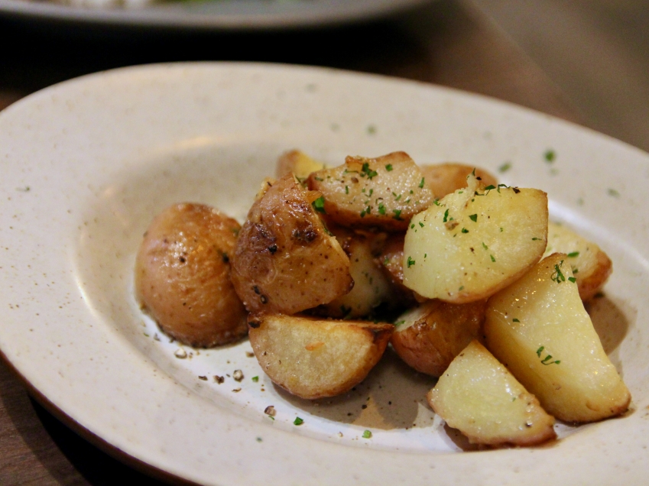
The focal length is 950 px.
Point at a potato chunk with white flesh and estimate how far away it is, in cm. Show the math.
Pixel: (555, 345)
Edge pixels: (517, 282), (599, 419)
Span in pixels = √((599 − 517)² + (419 − 282)²) = 160 px
Physical span ≈ 4.4 cm
Distance from the camera = focal length × physical span / span in pixels = 950 × 4.4 / 160 = 26.1 cm
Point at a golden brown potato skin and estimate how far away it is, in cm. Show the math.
Pixel: (316, 351)
Edge pixels: (252, 348), (381, 354)
Span in pixels = √((381 − 252)² + (354 − 348)²) = 129 px
Physical span ≈ 3.5 cm
Distance from the camera = focal length × physical span / span in pixels = 950 × 3.5 / 129 = 25.8 cm
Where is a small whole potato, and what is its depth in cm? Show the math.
Pixel: (190, 275)
Edge pixels: (176, 205), (204, 345)
Span in pixels = √((204 − 176)² + (345 − 205)²) = 143 px
Physical span ≈ 4.3 cm
Distance from the camera = focal length × physical span / span in pixels = 950 × 4.3 / 143 = 28.6 cm
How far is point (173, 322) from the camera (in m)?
0.283
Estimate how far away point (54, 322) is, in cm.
25.6
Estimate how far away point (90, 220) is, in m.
0.301
